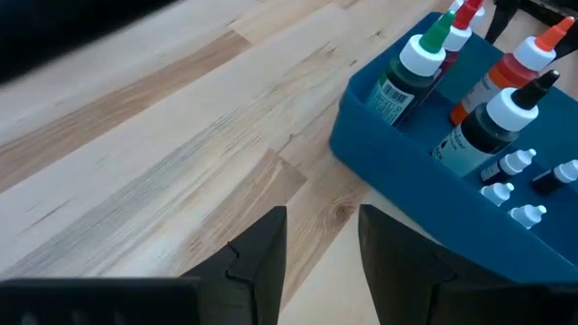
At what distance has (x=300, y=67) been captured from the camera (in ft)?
1.059

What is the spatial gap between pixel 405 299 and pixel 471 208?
17.5 centimetres

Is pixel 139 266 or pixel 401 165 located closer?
pixel 139 266

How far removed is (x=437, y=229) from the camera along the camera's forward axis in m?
0.242

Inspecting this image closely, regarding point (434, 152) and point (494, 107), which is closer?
point (494, 107)

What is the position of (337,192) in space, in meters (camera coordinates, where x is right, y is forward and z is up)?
(0.040, 0.252, -0.024)

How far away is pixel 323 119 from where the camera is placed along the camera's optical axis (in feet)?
0.956

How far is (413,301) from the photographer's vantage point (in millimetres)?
65

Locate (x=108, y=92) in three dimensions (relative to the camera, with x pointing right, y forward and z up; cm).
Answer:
(-14.3, 25.1, 5.6)

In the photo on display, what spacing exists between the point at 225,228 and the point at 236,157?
5.9 centimetres

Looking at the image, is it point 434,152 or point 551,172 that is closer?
point 434,152

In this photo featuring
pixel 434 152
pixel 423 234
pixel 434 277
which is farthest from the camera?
pixel 434 152

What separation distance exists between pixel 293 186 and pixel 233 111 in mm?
84

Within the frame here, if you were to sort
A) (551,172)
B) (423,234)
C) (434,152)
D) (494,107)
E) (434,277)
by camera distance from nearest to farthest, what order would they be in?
(434,277) → (494,107) → (423,234) → (434,152) → (551,172)

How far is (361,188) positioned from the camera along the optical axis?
0.852 ft

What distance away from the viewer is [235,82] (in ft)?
0.949

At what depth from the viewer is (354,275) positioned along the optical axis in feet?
0.718

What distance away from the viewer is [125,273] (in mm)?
186

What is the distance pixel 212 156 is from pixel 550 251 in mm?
240

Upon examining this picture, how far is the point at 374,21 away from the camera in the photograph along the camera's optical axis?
40.7 cm

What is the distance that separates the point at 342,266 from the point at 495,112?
0.150 meters

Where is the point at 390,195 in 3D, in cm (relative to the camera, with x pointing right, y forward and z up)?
(8.4, 25.4, -2.7)

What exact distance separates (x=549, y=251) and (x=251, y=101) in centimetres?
24.6
